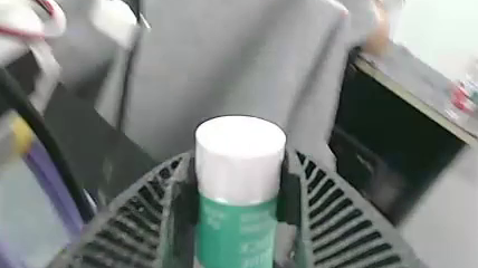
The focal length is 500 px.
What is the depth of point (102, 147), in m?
0.523
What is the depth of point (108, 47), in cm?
87.7
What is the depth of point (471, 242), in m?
1.482
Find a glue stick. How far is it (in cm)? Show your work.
Position in the image: (238, 261)
Endpoints: (195, 231), (275, 234)
Apparent size = √((275 - 195)² + (234 - 231)²) = 80 px
True size ≈ 2.0 cm
Distance from the camera = focal length · true size / apparent size = 500 · 2.0 / 80 = 12.5 cm
